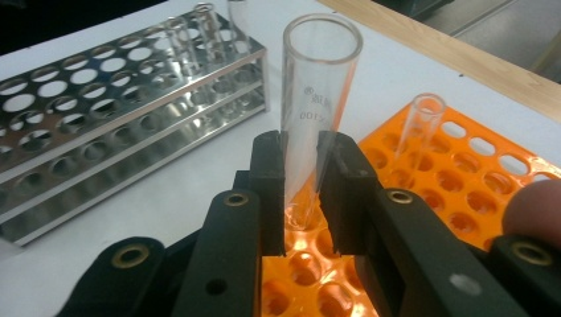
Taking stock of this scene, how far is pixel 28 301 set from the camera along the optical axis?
19.6 centimetres

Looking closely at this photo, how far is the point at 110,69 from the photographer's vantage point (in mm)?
230

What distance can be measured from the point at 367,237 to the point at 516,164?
20.2cm

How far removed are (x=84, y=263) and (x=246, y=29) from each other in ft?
0.725

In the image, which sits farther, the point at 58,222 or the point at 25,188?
the point at 58,222

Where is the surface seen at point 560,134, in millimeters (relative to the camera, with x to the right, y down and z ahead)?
(270, -23, 276)

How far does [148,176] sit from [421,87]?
0.976ft

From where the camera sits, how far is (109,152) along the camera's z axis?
8.59 inches

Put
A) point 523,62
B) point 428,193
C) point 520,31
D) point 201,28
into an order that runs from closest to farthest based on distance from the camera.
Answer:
1. point 428,193
2. point 201,28
3. point 523,62
4. point 520,31

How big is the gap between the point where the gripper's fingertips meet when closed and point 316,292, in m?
0.077

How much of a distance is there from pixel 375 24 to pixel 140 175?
0.393 meters

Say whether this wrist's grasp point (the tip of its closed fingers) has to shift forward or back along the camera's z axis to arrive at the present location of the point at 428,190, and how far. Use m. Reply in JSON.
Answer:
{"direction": "forward", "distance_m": 0.075}

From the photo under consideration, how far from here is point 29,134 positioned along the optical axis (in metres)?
0.191

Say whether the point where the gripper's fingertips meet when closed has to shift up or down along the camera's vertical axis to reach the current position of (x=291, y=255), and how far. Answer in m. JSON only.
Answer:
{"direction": "down", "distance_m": 0.049}

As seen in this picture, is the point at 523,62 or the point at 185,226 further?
the point at 523,62

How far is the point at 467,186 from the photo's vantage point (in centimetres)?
18.8

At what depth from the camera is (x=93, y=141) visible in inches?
8.83

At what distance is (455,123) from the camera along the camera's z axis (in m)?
0.225

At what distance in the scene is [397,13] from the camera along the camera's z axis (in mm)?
455

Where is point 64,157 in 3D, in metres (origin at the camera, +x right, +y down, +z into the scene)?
(-0.163, 0.000, 0.216)

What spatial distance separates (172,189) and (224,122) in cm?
7.8

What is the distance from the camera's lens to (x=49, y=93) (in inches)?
8.42

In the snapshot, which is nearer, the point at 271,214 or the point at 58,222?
the point at 271,214

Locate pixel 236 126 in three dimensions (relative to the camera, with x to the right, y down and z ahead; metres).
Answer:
(-0.044, -0.032, 0.289)

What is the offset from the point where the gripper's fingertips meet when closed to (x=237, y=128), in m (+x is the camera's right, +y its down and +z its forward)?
(-0.051, -0.036, 0.175)

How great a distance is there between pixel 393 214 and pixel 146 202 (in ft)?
0.730

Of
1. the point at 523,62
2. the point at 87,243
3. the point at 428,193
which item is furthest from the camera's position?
the point at 523,62
